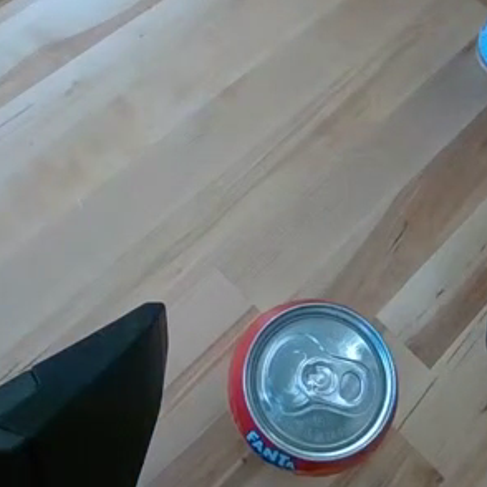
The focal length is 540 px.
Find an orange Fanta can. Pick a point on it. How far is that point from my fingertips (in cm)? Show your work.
Where the fingertips would meet: at (330, 330), depth ≈ 11.0 cm
Orange Fanta can: at (312, 385), depth ≈ 18.7 cm
Ahead = object depth − fingertip depth = 18.7 − 11.0 = 7.7 cm
Right of the fingertips ≈ 0.1 cm
Down from the fingertips ≈ 3.3 cm
Total distance = √(ahead² + right² + down²) = √(7.7² + 0.1² + 3.3²) = 8.4 cm
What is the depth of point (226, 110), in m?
0.364
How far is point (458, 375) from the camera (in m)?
0.314
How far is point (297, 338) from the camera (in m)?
0.193
